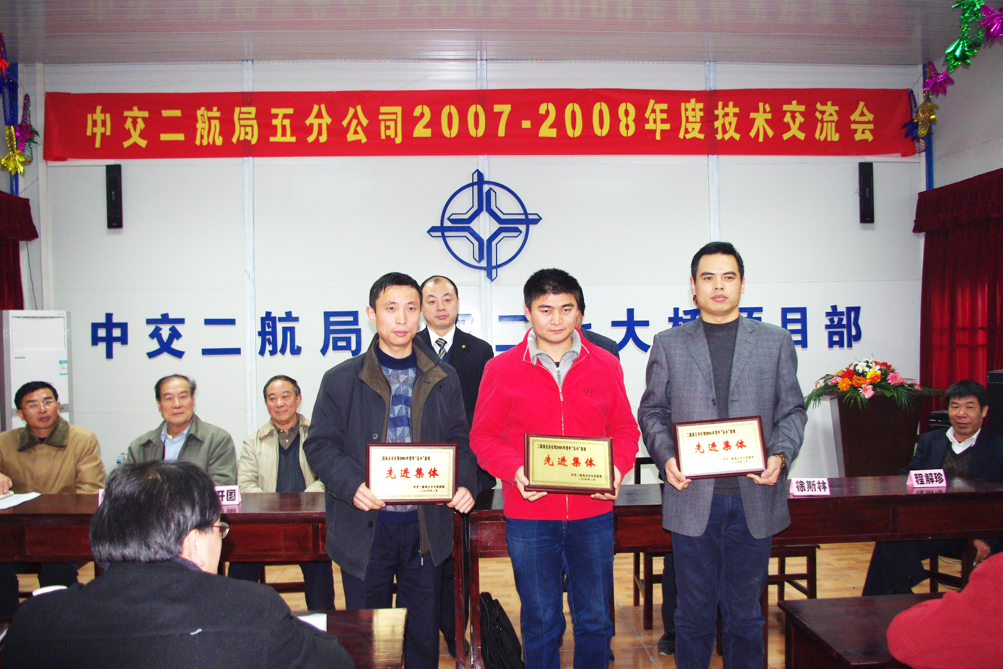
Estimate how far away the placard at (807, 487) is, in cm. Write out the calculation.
Edge pixels: (789, 487), (829, 487)
True size ≈ 17.3 cm
Size in the image = 829 − 789 = 40 px
Focal length ≈ 750 px
Distance = focal length × true size ÷ size in the image = 750 × 17.3 ÷ 40 = 324.4 cm
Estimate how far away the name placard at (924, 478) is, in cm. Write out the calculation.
Edge pixels: (907, 479), (945, 478)
True size ≈ 17.3 cm
Size in the image = √((945 − 907)² + (479 − 478)²) = 38 px
Distance = focal length × true size ÷ size in the image = 750 × 17.3 ÷ 38 = 341.4 cm
